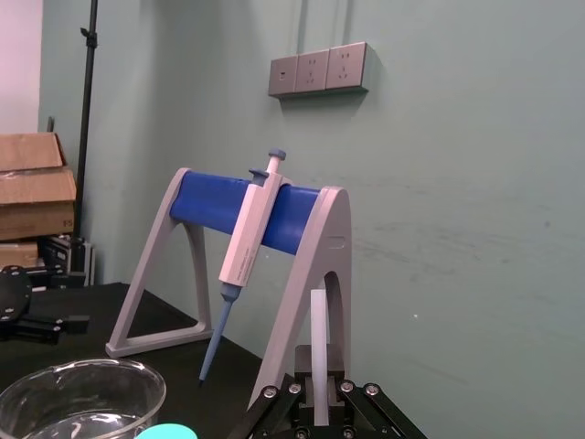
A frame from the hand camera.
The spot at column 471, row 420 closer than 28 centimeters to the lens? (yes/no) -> No.
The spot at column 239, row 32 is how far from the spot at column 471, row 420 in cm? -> Approximately 107.4 centimeters.
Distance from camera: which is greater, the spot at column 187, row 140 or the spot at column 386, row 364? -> The spot at column 187, row 140.
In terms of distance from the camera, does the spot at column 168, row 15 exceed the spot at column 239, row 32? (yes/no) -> Yes.
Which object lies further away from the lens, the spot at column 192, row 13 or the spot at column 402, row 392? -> The spot at column 192, row 13.
